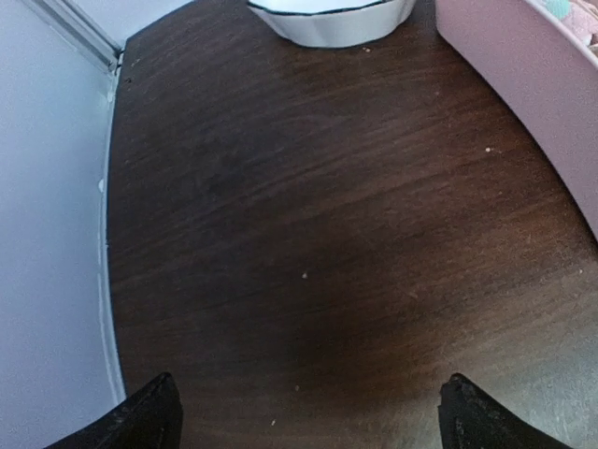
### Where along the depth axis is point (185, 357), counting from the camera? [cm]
That's 17.6cm.

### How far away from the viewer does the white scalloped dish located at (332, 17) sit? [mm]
Its depth is about 164mm.

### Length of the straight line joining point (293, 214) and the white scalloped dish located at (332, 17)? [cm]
They're about 12.7cm apart.

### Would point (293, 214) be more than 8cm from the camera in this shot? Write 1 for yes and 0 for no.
1

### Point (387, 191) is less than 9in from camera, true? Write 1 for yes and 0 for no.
1

